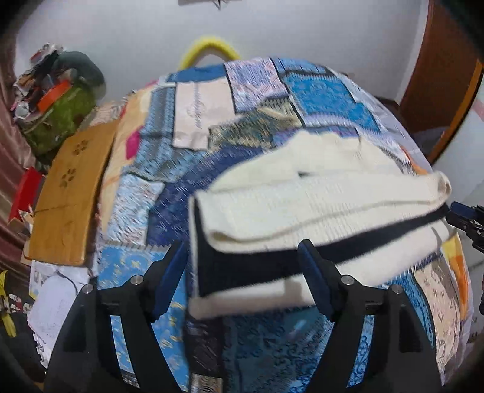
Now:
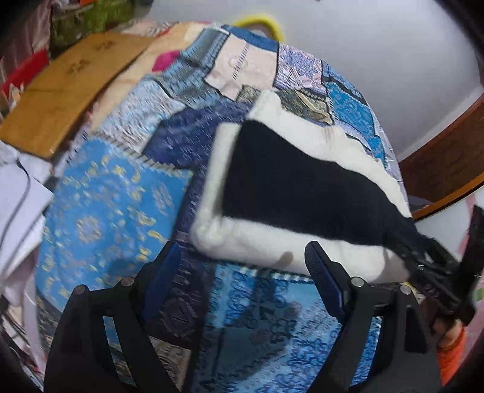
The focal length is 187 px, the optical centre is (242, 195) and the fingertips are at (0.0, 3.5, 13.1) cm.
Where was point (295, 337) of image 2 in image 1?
[297, 357]
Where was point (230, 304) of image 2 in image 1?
[239, 341]
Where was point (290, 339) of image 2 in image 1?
[292, 360]
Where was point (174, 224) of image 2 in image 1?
[186, 292]
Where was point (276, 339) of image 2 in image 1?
[280, 362]
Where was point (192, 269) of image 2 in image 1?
[206, 322]
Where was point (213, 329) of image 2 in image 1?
[230, 362]
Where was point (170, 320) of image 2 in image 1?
[201, 361]
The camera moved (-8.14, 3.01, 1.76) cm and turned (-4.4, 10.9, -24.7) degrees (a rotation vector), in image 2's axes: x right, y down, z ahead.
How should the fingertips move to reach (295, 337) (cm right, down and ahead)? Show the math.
Match in image 1: (297, 357)
Lens distortion: too large to triangulate
Depth by eye ≈ 11.4 cm
Right of the camera ≈ 4.3 cm
Down from the camera ≈ 11.6 cm
Offset = (right, down, depth) - fingertips = (4.3, 11.6, 11.4) - (0.0, 3.5, 13.1) = (4.3, 8.1, -1.7) cm
Is that point where the fingertips would close? no
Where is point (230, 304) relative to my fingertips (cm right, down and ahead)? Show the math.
Match in image 1: (239, 341)
Lens distortion: too large to triangulate
Depth by eye ≈ 13.1 cm
Right of the camera ≈ -1.0 cm
Down from the camera ≈ 8.8 cm
Offset = (right, down, depth) - fingertips = (-1.0, 8.8, 13.1) - (0.0, 3.5, 13.1) = (-1.0, 5.3, 0.0) cm
Is that point where the fingertips would close? no
